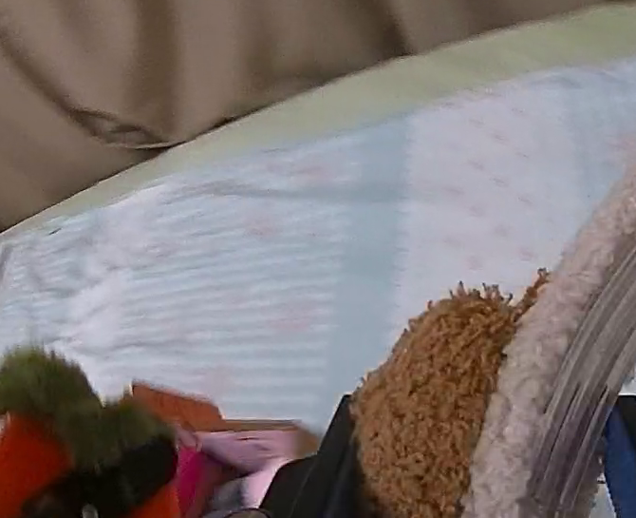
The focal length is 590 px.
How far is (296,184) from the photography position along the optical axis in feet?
2.339

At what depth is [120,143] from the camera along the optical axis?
3.254ft

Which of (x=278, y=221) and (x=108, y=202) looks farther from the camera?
(x=108, y=202)

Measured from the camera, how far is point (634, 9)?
23.21 inches

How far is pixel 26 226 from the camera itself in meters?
1.267

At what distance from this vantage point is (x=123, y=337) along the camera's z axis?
742 millimetres

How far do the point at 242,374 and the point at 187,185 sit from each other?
1.285ft

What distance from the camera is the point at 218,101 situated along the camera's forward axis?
0.900 m

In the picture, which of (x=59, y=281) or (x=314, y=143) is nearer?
(x=314, y=143)

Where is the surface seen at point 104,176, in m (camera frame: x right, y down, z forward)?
(-0.432, -0.158, 1.103)

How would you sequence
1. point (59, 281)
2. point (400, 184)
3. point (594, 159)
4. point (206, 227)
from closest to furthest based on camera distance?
point (594, 159), point (400, 184), point (206, 227), point (59, 281)

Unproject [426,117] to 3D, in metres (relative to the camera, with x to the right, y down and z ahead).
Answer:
(0.121, -0.163, 0.649)

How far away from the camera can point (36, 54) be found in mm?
849

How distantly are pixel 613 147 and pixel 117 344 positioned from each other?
2.099 feet

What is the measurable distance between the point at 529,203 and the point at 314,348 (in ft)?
0.785

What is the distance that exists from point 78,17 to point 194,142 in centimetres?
29.4

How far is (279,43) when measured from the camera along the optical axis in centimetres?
80.8

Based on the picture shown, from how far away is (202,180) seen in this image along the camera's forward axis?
85.9 cm

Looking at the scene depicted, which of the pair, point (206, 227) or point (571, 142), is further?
point (206, 227)

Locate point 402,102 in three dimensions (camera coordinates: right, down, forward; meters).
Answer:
(0.100, -0.194, 0.701)

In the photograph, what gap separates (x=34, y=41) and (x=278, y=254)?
22.82 inches

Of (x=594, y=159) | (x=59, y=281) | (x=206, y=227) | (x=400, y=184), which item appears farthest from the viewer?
(x=59, y=281)

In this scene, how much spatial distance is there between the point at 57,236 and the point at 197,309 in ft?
1.887
